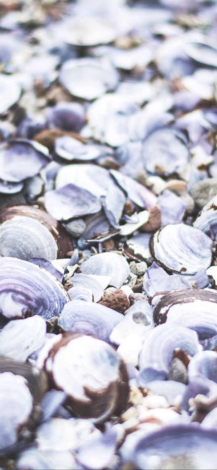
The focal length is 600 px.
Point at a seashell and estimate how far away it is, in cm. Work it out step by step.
Position in the image: (90, 377)
Endpoints: (60, 339), (117, 412)
Size in the image = √((117 − 60)² + (412 − 339)²) = 93 px
Real size ≈ 3.0 cm
Depth = focal length × real size ÷ size in the image = 600 × 3.0 ÷ 93 = 19.4 cm
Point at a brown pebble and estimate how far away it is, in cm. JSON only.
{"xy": [116, 301], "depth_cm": 22.5}
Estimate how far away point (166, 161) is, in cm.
30.0
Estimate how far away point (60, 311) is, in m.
0.220
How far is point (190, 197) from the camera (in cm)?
28.1
